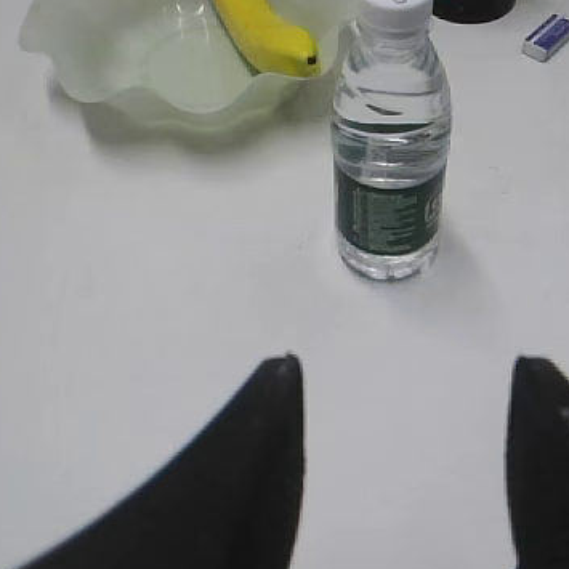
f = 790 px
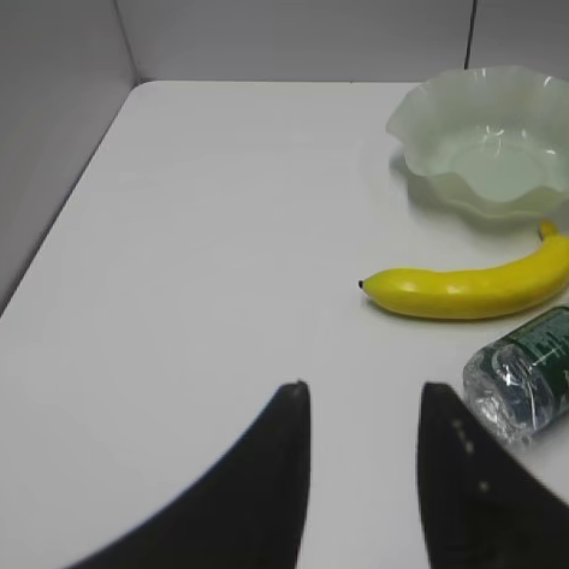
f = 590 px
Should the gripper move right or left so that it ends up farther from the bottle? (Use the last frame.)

left

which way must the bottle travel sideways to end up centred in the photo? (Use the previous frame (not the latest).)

left

